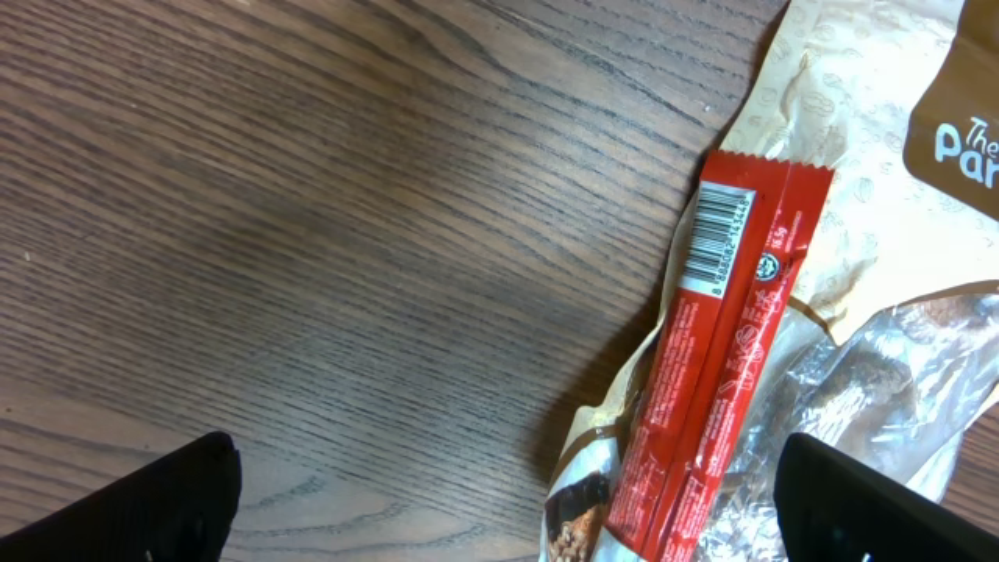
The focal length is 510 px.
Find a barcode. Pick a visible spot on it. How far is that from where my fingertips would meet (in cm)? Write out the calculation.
Where the fingertips would meet: at (496, 461), depth ~ 9.5 cm
Barcode: at (723, 202), depth ~ 14.8 cm
Ahead = object depth - fingertip depth = 14.8 - 9.5 = 5.3 cm
Right of the fingertips ~ 6.6 cm
Down from the fingertips ~ -5.7 cm
Total distance = sqrt(ahead**2 + right**2 + down**2) = sqrt(5.3**2 + 6.6**2 + (-5.7)**2) = 10.2 cm
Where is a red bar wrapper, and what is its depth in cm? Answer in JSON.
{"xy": [760, 197], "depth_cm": 14.4}
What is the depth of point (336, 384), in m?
0.170
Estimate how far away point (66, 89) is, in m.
0.142
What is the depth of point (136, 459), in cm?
17.3
